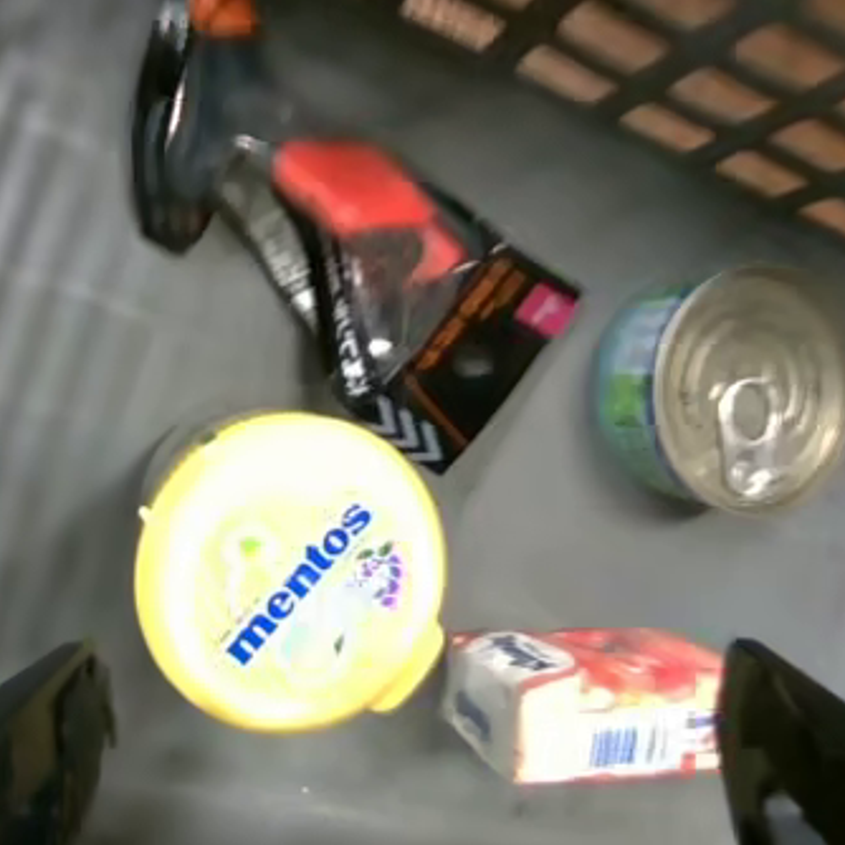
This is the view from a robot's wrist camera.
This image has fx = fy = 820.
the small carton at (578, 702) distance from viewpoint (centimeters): 20.6
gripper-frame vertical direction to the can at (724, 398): down
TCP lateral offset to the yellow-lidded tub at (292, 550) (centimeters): left: 1.8
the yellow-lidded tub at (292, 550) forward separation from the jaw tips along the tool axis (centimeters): 3.4
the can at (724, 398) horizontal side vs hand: right
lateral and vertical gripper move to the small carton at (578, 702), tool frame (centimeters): right: 4.2 / down: 8.7
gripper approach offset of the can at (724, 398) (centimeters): 14.8
